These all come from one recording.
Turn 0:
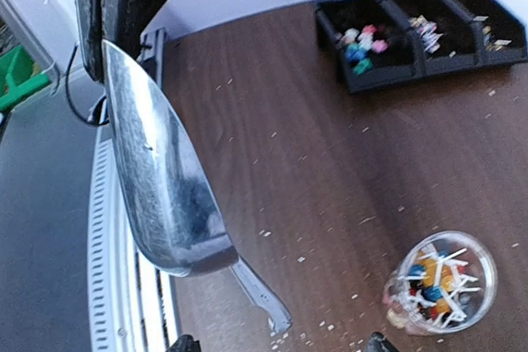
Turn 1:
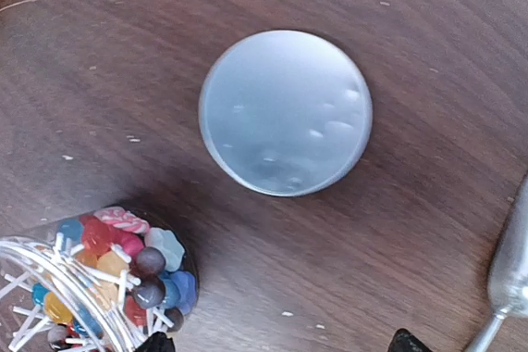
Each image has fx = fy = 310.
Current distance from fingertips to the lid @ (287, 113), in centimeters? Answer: 10.6
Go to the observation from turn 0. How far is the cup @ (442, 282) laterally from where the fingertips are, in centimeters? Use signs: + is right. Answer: 15.2
